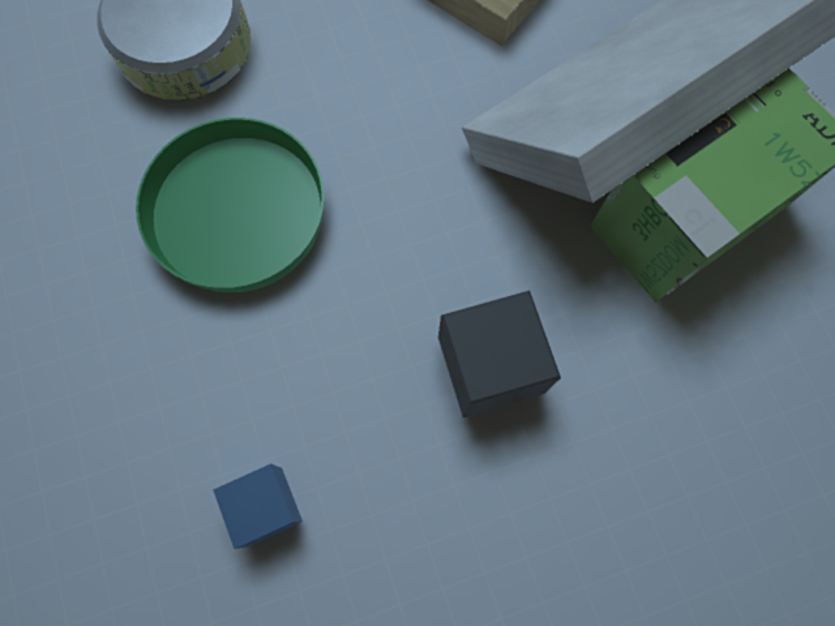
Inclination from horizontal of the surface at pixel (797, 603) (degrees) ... 0
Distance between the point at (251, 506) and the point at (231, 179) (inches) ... 7.6
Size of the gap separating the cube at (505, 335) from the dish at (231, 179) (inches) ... 3.4
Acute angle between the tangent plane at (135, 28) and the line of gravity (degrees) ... 90
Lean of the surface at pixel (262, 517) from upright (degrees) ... 90
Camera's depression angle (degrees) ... 73
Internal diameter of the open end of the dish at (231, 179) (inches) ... 4.0
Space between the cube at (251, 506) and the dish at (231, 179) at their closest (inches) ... 3.8
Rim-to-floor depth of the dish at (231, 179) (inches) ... 0.6
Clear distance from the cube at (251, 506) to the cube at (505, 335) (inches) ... 3.9
